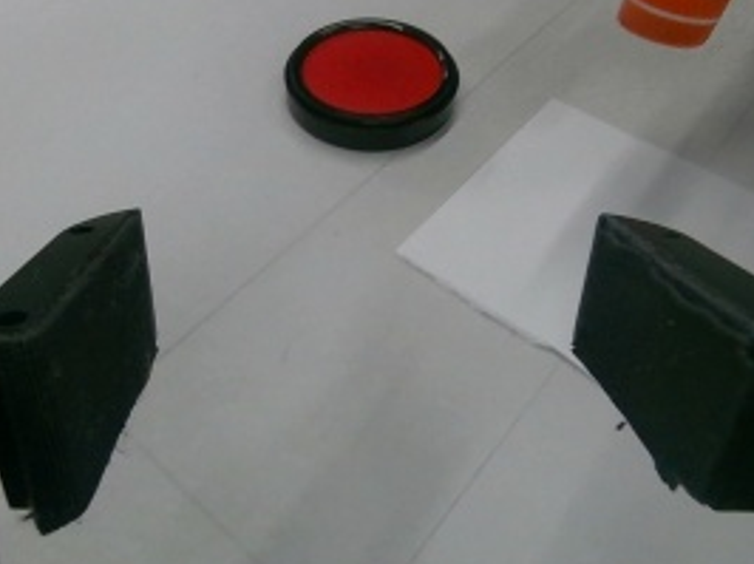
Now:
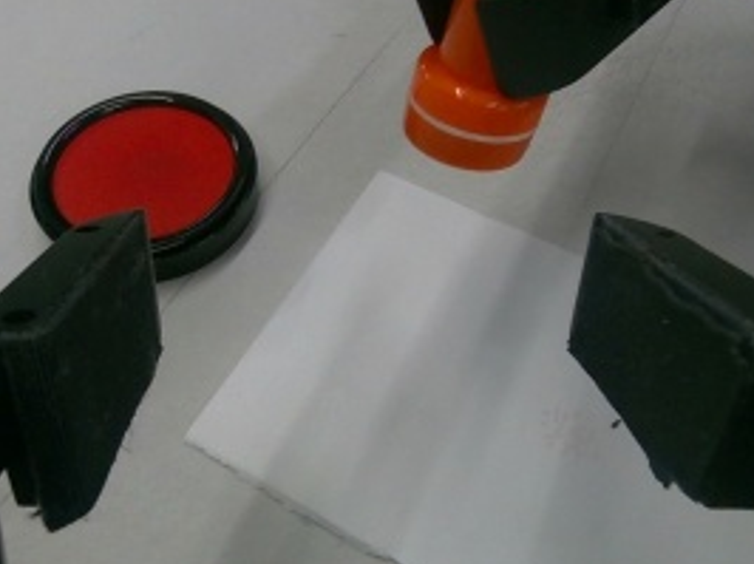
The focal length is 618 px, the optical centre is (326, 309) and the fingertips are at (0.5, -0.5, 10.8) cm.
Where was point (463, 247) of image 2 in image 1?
[617, 158]
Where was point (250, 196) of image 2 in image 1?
[453, 99]
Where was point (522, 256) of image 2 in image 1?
[665, 172]
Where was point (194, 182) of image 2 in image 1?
[409, 83]
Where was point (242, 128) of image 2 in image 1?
[449, 53]
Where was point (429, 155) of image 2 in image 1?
[636, 33]
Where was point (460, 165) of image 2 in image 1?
[660, 41]
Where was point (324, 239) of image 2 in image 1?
[504, 140]
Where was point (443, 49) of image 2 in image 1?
out of view
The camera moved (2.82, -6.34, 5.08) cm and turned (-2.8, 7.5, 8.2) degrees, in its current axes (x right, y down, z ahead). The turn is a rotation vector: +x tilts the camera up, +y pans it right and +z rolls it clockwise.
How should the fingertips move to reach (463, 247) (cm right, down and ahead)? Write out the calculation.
Same point in image 1: (617, 158)
Lens distortion: small
Corrected for the turn = (617, 158) rotated by (2.8, -7.5, -8.2) degrees = (502, 101)
Shift in y = 101 - 247 = -146 px
Pixels from centre = 101 - 309 = -208 px
Depth = (focal length × move down - pixels from centre × move ahead) / shift = (618 × (-6.34) - (-208) × 5.08) / (-146) = (-3918.12 - (-1056.64)) / (-146) = -2861.48 / (-146) = 19.6 cm
Right of the camera = (x - centre x) × depth / focal length = (463 - 326) × 19.6 / 618 = 4.3 cm
Down from the camera = (y - centre y) × depth / focal length = (247 - 309) × 19.6 / 618 = -2.0 cm
Offset = (right, down, depth) - fingertips = (4.3, -2.0, 19.6) - (0.5, -0.5, 10.8) = (3.8, -1.5, 8.8) cm
Would the fingertips close on that exact spot? no
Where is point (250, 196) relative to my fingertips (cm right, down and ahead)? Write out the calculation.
Same point in image 1: (453, 99)
Lens distortion: small
Corrected for the turn = (453, 99) rotated by (2.8, -7.5, -8.2) degrees = (339, 58)
Shift in y = 58 - 196 = -138 px
Pixels from centre = 58 - 309 = -251 px
Depth = (focal length × move down - pixels from centre × move ahead) / shift = (618 × (-6.34) - (-251) × 5.08) / (-138) = (-3918.12 - (-1275.08)) / (-138) = -2643.04 / (-138) = 19.2 cm
Right of the camera = (x - centre x) × depth / focal length = (250 - 326) × 19.2 / 618 = -2.4 cm
Down from the camera = (y - centre y) × depth / focal length = (196 - 309) × 19.2 / 618 = -3.5 cm
Offset = (right, down, depth) - fingertips = (-2.4, -3.5, 19.2) - (0.5, -0.5, 10.8) = (-2.9, -3.0, 8.4) cm
Would the fingertips close on that exact spot? no
